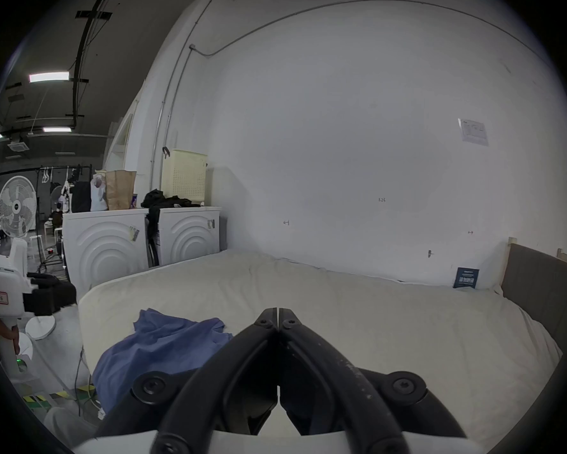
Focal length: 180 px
### Point (359, 96): less than 0.43 m from camera?
nope

### how far behind point (171, 289), depth-wise, is point (248, 176)?
0.83 m

### between point (139, 234) and point (226, 255) which is further from camera
point (226, 255)

### What's the camera's distance to point (174, 119)?
1.68 m

### Estimate how far point (139, 234) lies from point (244, 151) in the physical scene.
1.08 m

### I need to know if point (244, 151) is closer than 0.6 m to the camera.
nope

### In the actual world, point (171, 289) is how far from point (248, 176)?
1.09 m

